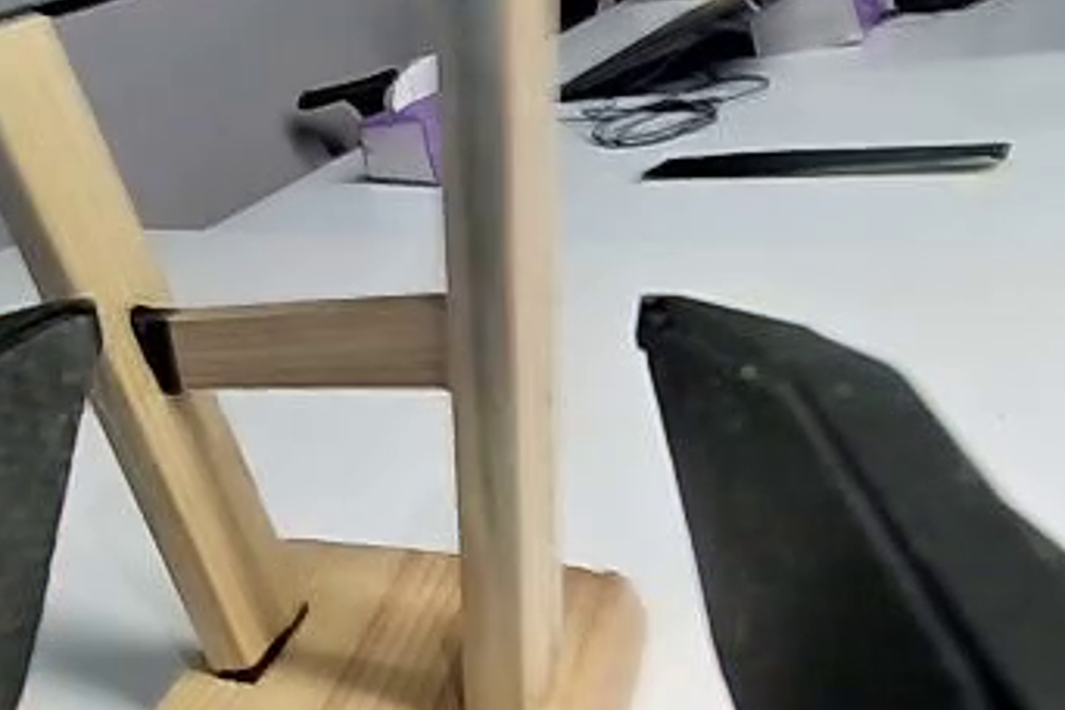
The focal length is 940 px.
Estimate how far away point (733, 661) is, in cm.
7.9
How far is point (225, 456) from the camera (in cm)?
26.2
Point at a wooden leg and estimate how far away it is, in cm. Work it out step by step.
Pixel: (518, 387)
Endpoints: (449, 301), (552, 300)
Span in the image = √((552 - 449)² + (301 - 300)²) = 103 px
Physical span ≈ 2.1 cm
Depth = focal length · physical span / span in the image = 940 · 2.1 / 103 = 19.2 cm
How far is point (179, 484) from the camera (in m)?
0.249
